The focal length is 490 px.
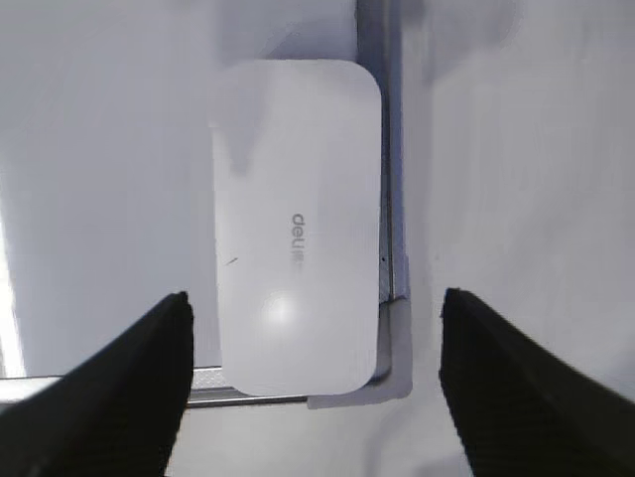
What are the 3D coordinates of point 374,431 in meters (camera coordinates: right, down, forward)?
(0.026, 0.102, 0.237)

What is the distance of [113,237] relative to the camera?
211mm

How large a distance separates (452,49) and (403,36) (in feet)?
0.072

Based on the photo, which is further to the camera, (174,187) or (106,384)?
(174,187)

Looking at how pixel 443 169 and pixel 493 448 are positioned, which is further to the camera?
pixel 443 169

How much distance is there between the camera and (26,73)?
0.200 metres

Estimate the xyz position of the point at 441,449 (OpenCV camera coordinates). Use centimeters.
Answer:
(6.0, 11.2, 24.1)

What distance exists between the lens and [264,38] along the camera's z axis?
0.645 ft

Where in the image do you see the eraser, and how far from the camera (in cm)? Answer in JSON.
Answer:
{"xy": [296, 255], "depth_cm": 17.5}

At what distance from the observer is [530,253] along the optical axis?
0.731 feet

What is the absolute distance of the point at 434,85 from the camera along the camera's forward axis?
20.8 cm

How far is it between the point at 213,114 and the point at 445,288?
129 millimetres

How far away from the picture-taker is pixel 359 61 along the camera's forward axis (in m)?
0.194

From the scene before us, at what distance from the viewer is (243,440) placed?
0.768ft

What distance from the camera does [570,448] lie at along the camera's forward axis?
2.58 inches

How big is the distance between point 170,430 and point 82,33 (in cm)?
16.6

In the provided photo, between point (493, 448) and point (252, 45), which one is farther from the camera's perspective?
point (252, 45)

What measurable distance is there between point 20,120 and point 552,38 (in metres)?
0.225
